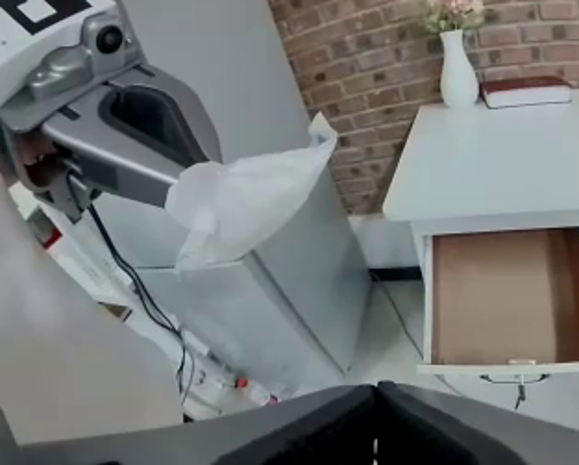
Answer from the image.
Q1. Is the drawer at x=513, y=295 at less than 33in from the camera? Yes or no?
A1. yes

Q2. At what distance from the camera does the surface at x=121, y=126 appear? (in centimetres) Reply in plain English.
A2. The range from the camera to the surface at x=121, y=126 is 14.7cm.

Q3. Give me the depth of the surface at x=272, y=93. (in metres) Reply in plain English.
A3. The estimated depth of the surface at x=272, y=93 from the camera is 0.763m.

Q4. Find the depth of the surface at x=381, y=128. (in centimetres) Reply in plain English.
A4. The distance between the lens and the surface at x=381, y=128 is 90.8cm.

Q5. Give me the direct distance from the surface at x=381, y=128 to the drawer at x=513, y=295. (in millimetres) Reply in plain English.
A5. From the surface at x=381, y=128 to the drawer at x=513, y=295 it is 699mm.

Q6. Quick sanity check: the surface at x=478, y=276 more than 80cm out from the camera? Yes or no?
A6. no

